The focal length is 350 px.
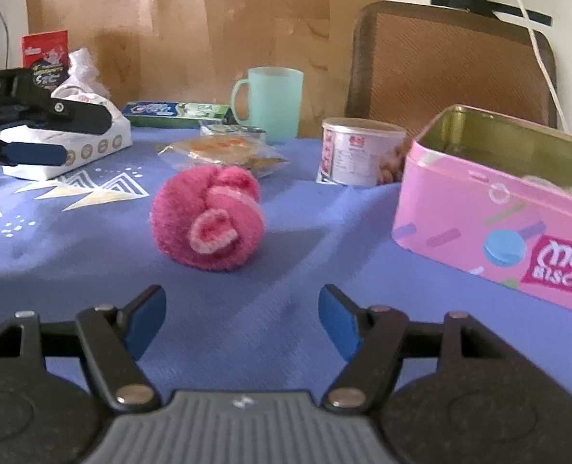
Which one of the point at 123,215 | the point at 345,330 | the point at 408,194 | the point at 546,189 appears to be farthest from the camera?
the point at 123,215

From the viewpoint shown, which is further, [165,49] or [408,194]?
[165,49]

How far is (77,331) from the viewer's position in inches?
3.02

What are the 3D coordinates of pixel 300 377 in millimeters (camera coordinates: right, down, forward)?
(7, 61, 142)

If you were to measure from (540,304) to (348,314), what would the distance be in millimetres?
169

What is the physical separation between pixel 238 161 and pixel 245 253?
142 mm

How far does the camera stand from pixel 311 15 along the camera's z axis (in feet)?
1.630

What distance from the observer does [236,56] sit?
1.809 ft

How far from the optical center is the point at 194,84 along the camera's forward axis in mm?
586

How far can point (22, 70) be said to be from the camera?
11.7 centimetres

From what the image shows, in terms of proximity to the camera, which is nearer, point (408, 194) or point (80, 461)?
point (80, 461)

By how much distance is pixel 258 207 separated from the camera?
0.656ft

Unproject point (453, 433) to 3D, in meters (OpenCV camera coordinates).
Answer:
(0.028, 0.033, 0.047)

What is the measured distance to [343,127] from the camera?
1.045 feet

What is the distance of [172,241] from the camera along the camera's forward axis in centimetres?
19.6

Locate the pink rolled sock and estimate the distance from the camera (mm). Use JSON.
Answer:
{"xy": [209, 219], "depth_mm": 174}

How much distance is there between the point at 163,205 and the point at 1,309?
0.372 feet

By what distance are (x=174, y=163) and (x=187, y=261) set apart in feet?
0.627

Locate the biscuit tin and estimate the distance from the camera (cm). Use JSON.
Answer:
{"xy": [511, 206], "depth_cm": 18.0}
